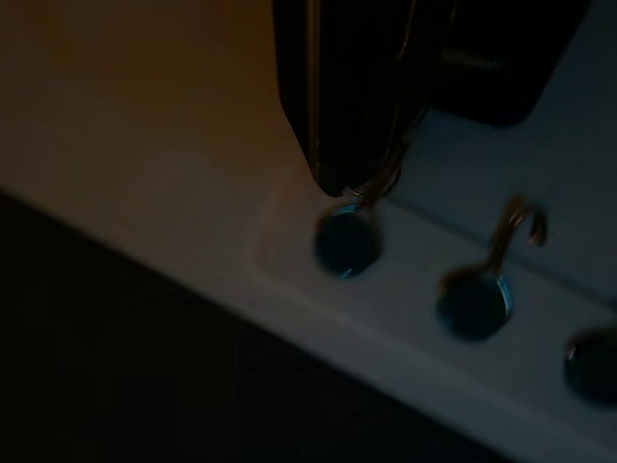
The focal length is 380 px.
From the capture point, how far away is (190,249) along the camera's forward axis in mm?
129

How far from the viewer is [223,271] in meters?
0.13

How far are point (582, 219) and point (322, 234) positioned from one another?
0.08 m

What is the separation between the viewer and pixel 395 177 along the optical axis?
118 mm

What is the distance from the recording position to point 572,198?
0.369 feet

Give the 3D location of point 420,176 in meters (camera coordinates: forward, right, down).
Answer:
(0.117, 0.034, -0.018)

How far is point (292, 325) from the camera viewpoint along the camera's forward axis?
0.417 ft

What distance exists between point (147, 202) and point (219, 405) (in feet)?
0.24

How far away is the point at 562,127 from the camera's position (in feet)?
0.36

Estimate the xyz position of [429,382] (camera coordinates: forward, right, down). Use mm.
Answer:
(123, 39, 47)

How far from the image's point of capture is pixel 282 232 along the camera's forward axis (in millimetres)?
125

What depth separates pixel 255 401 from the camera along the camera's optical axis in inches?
5.14

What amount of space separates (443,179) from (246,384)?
92mm

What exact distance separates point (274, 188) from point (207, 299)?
43 mm

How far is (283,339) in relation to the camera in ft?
0.42

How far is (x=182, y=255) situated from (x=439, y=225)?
8.3 cm

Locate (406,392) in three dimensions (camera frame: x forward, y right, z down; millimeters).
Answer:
(125, 32, 51)

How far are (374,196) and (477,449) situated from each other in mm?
88
